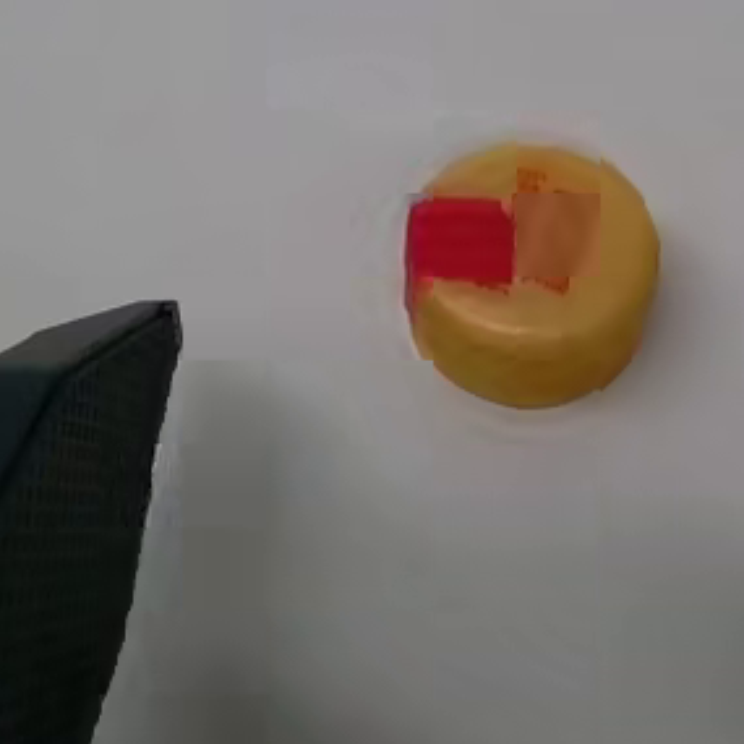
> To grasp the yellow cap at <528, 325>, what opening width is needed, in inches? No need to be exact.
1 inch
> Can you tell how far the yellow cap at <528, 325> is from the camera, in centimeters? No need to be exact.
10 centimeters
